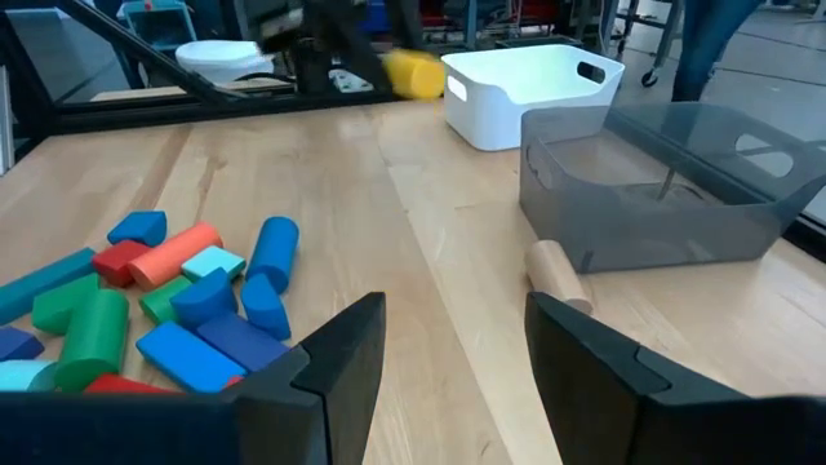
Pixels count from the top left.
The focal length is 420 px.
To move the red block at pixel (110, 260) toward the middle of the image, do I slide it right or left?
right
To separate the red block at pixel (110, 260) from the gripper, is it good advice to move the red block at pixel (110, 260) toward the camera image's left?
yes
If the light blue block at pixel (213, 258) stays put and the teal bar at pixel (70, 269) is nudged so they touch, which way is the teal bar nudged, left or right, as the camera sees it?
right
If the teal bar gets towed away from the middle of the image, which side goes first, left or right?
left
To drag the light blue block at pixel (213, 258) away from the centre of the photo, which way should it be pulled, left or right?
left
